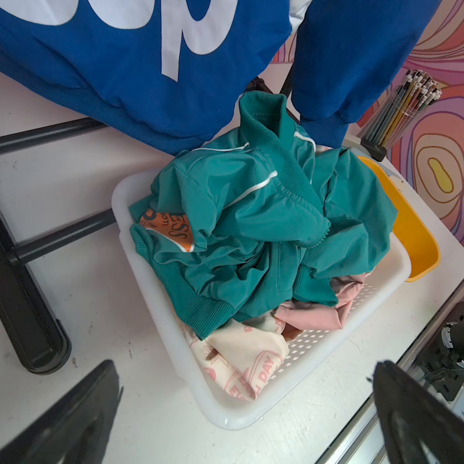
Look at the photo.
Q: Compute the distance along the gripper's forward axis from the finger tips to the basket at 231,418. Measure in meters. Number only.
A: 0.062
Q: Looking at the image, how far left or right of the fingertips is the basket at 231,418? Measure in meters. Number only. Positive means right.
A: -0.009
